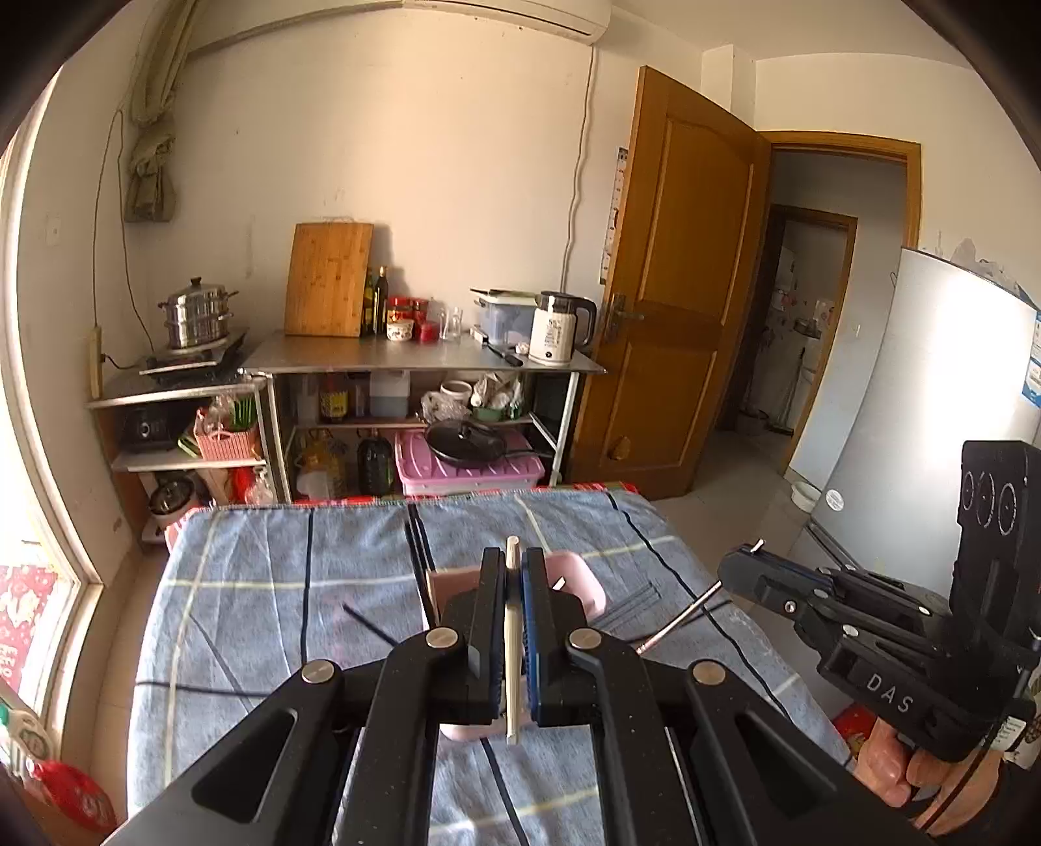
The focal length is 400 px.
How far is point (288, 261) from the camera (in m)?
1.218
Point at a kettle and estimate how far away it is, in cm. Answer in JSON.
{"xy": [554, 321], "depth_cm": 124.0}
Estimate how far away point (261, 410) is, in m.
1.035
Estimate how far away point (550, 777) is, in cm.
27.7
